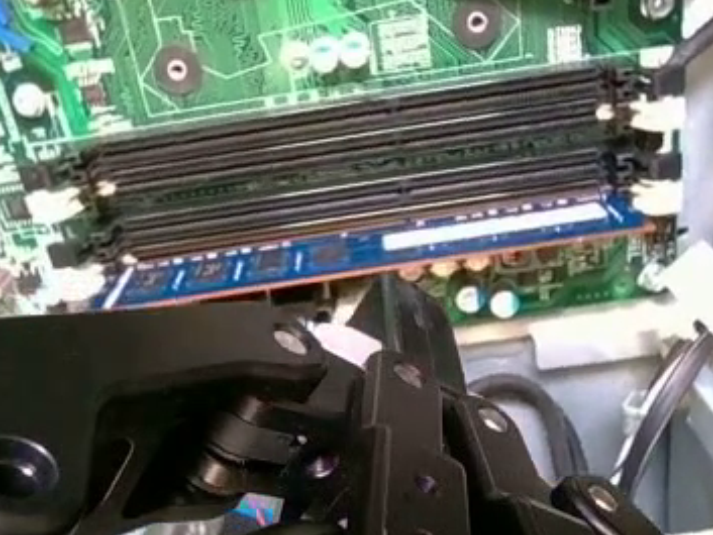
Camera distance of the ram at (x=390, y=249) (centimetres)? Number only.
19.3

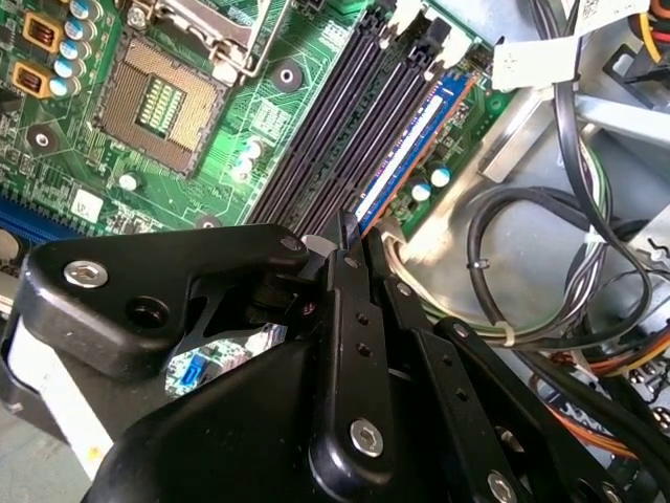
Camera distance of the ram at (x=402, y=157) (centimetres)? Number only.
15.0

